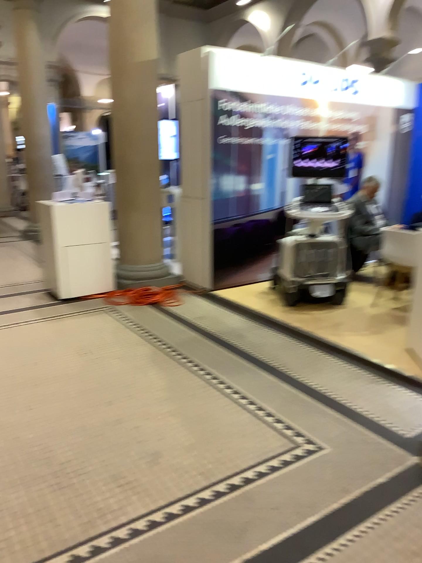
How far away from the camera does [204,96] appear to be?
15.2ft

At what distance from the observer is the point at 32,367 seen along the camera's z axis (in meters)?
3.29

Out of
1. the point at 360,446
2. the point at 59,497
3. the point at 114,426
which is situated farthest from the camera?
the point at 114,426

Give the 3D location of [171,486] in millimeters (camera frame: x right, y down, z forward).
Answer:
(-174, 949, 2104)

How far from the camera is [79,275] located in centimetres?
491

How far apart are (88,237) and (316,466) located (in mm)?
3466

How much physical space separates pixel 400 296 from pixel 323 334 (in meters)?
1.29

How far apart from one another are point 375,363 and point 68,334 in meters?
2.44

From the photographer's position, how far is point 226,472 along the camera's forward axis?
2.19 metres

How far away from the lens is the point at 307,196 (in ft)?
14.7

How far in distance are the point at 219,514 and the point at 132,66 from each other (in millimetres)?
4460

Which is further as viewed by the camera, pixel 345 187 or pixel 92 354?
pixel 345 187

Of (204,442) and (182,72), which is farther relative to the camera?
(182,72)

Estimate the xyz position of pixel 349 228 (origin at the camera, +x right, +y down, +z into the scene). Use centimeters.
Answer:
(132, -44, 442)

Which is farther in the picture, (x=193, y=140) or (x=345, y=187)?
(x=193, y=140)

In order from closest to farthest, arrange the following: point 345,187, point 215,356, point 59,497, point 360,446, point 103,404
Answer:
point 59,497 → point 360,446 → point 103,404 → point 215,356 → point 345,187

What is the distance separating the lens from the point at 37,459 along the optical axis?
90.0 inches

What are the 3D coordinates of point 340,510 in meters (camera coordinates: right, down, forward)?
(0.55, 0.98, 1.96)

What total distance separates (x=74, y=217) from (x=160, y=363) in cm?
212

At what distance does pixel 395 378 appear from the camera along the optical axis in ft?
10.3

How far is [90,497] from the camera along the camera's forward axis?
2033 millimetres

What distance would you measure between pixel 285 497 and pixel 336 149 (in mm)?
3334

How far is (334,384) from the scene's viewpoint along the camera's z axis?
3.04 m
